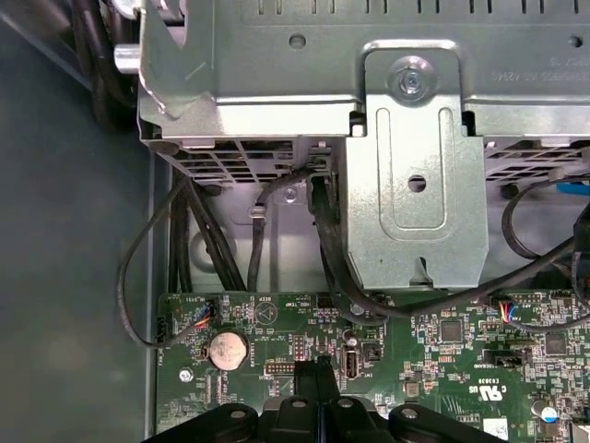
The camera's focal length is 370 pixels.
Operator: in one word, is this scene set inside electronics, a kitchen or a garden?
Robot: electronics
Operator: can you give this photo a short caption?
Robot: gripper over an opened machine
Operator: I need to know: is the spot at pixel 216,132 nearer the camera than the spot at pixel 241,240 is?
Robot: yes
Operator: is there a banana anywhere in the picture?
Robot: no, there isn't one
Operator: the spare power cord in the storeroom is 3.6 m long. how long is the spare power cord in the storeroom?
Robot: the spare power cord is 3.6 m long.
